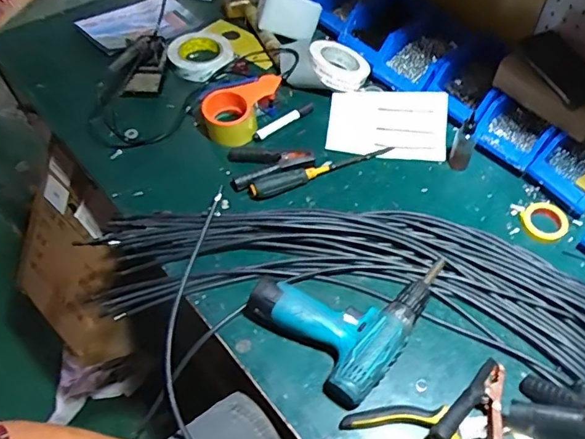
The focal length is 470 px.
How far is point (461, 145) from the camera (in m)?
0.776
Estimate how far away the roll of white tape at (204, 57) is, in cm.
92.5
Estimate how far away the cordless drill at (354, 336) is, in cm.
64.0
